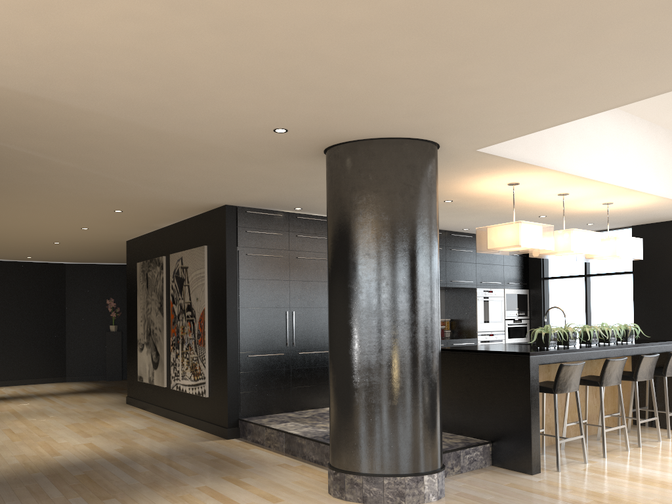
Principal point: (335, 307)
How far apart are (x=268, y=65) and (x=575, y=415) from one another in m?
5.22

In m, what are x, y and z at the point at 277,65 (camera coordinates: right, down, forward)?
(-0.31, -1.29, 3.07)

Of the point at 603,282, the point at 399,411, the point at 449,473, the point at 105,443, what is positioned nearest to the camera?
the point at 399,411

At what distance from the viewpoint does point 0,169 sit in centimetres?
510

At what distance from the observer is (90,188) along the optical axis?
231 inches

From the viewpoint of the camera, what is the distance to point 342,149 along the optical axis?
4457 mm

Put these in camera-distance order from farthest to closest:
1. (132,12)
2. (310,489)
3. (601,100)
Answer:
(310,489) → (601,100) → (132,12)

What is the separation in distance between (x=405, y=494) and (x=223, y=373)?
318 cm

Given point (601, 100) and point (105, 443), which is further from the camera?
point (105, 443)

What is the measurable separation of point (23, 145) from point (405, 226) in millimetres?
2970

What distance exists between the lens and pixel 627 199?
22.4 ft

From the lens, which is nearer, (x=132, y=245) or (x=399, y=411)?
(x=399, y=411)

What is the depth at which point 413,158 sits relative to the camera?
4.37 m

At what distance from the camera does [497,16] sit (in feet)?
8.52

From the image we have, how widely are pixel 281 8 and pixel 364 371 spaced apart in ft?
8.53

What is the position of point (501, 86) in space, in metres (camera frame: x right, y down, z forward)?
(0.97, -1.30, 3.40)

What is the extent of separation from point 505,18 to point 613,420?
5.74 meters

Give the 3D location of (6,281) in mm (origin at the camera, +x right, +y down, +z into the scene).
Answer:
(-7175, -573, 12606)

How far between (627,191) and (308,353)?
4.15m

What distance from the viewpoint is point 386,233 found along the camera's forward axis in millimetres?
4332

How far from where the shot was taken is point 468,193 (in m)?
6.34

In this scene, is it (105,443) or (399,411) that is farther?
(105,443)

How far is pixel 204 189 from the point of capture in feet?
19.7
